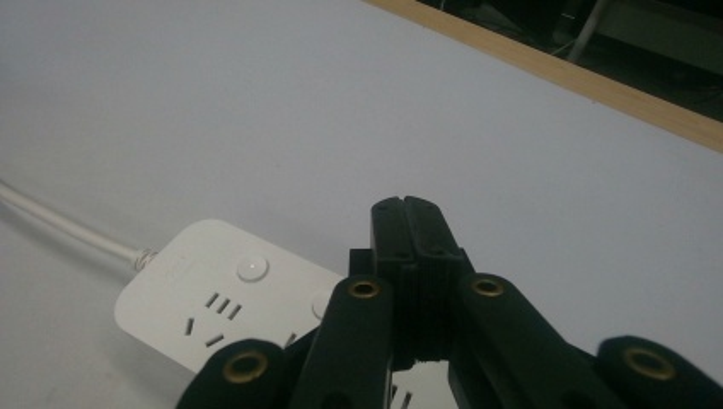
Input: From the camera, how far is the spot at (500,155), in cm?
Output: 29.3 cm.
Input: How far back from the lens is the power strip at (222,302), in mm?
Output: 168 mm.
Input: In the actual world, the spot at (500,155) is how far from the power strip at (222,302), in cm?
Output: 22.9 cm.
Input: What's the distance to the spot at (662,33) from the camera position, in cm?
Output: 116.8 cm.
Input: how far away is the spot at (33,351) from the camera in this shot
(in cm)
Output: 17.7 cm.
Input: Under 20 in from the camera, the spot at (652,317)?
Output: Yes.
